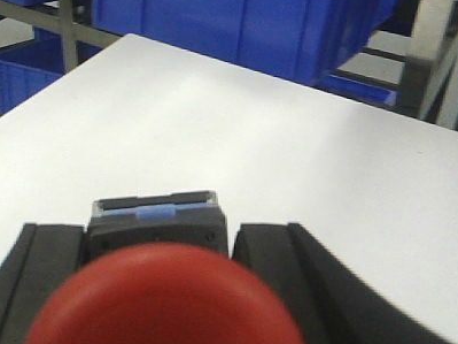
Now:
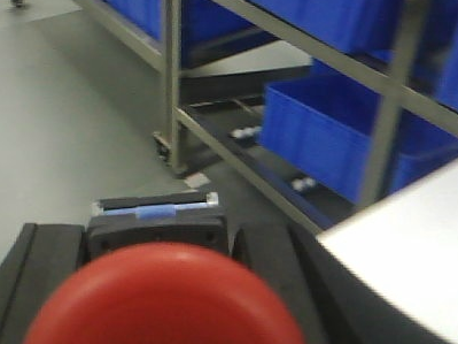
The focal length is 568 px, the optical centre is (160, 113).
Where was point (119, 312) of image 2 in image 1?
moved
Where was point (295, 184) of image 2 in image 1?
hidden
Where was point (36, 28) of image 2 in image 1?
out of view
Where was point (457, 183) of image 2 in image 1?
[91, 72]
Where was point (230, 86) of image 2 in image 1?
out of view
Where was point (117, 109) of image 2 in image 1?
out of view
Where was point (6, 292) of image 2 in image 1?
on the gripper
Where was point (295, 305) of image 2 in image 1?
on the gripper
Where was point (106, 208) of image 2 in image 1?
on the gripper
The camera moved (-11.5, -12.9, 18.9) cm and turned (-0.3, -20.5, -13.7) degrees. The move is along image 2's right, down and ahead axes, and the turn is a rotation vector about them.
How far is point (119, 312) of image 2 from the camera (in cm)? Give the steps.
Same point in image 1: it moved, so can't triangulate
Depth by eye ≈ 7.4 cm
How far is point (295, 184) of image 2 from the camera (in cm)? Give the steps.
Same point in image 1: hidden, so can't triangulate
Depth by eye ≈ 133.0 cm
